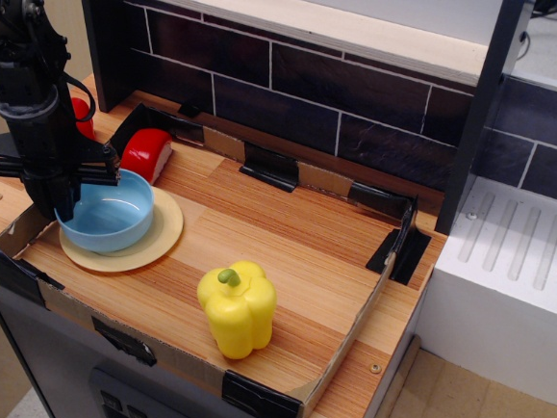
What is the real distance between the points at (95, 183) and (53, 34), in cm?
11.2
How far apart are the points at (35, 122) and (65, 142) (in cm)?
4.4
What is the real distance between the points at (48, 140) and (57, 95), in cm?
3.0
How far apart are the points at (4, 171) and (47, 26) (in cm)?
12.8
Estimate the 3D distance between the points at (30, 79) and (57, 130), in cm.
4.8
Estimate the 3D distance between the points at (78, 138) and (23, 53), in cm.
8.1
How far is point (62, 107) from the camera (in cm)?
39.9
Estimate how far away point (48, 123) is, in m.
0.379
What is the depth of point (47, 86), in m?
0.371
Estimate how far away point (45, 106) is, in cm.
37.0
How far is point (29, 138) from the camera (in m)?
0.389
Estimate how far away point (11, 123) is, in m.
0.380
